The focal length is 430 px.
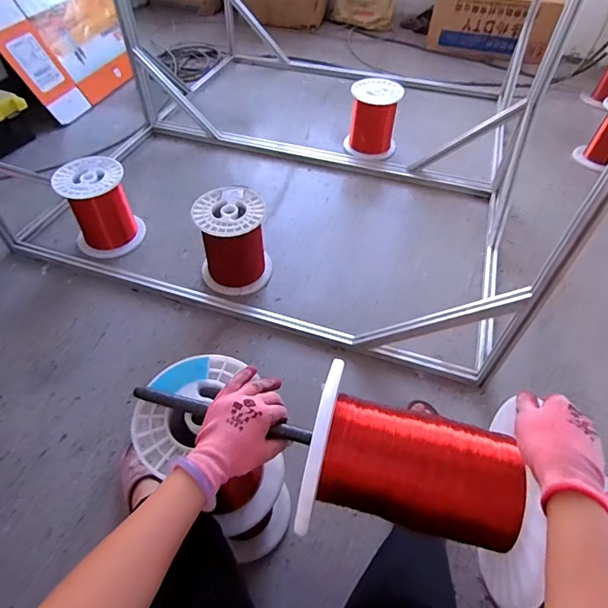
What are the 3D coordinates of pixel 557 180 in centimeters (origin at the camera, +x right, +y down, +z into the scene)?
(96.2, -47.1, 163.4)

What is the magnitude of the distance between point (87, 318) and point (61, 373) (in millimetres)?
168

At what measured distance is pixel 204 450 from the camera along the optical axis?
472mm

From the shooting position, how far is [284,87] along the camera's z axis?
1.97 metres

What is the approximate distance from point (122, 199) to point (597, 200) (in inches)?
45.88

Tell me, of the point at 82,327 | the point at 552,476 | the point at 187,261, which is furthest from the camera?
the point at 187,261

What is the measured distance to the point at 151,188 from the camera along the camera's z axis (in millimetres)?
1652

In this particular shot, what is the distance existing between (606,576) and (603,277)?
127.4 cm

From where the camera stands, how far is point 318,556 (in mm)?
837

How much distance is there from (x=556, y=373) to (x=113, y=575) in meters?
1.10

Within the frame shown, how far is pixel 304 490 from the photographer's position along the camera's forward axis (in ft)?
1.39

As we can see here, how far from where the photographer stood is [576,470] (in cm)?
35.2

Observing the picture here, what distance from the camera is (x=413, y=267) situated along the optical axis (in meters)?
1.32

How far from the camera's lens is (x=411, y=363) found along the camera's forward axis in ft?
3.54

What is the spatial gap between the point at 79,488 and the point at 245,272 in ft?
2.12

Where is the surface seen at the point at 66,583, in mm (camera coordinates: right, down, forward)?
(-192, 225, 346)

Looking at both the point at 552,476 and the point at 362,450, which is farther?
the point at 362,450

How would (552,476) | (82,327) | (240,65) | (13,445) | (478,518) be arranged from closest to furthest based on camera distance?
(552,476), (478,518), (13,445), (82,327), (240,65)

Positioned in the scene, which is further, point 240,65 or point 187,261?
point 240,65

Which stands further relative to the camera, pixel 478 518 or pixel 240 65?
pixel 240 65

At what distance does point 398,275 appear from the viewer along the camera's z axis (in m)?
1.30

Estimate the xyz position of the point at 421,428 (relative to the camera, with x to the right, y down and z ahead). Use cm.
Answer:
(12.8, 13.5, 47.3)

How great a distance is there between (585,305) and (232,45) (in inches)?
79.12
